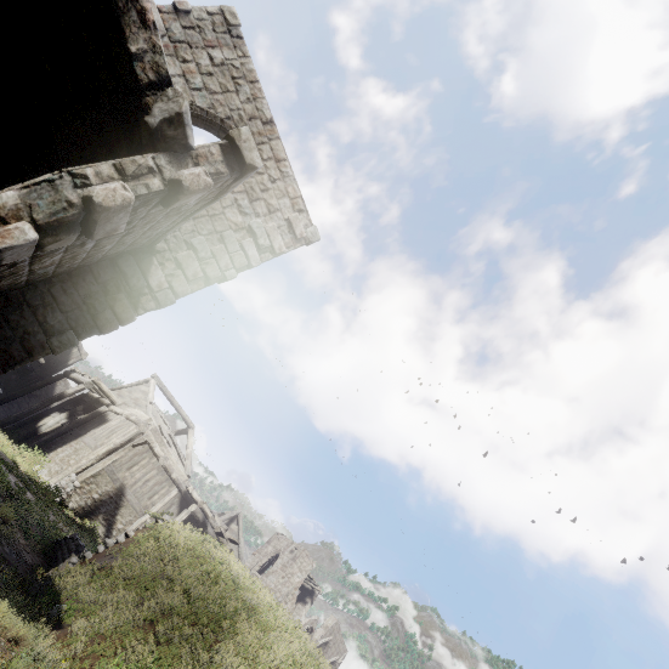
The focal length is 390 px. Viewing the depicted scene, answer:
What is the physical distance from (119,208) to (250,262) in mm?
6396

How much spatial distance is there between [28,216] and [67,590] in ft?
25.9

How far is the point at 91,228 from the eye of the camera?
3.80m

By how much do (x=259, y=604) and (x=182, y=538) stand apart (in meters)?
2.64

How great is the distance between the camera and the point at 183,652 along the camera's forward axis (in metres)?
5.92

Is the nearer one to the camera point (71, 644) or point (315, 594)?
point (71, 644)

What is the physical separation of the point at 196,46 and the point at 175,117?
23.3 feet

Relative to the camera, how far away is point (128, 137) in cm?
455

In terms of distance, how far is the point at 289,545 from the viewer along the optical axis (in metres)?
37.6

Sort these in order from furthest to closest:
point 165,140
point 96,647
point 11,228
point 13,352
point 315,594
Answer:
point 315,594 > point 13,352 > point 96,647 > point 165,140 > point 11,228

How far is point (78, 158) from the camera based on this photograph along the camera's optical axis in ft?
19.9

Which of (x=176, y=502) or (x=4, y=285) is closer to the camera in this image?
(x=4, y=285)

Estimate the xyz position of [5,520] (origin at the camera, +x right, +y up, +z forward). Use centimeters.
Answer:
(-881, -496, 994)

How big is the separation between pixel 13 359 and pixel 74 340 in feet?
3.27

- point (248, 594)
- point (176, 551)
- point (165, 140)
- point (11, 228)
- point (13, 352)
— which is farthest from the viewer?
point (176, 551)

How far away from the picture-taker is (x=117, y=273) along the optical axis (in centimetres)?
801

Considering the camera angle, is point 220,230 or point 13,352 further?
point 220,230

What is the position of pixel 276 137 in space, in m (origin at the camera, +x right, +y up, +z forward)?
(-1.62, 5.30, 10.62)

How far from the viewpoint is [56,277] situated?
7.33 metres

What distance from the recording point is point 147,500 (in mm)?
21886

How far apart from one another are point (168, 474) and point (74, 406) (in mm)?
9524

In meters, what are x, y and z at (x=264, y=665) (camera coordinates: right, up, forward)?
(-1.18, -5.45, 6.18)

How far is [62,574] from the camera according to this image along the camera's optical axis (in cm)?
806
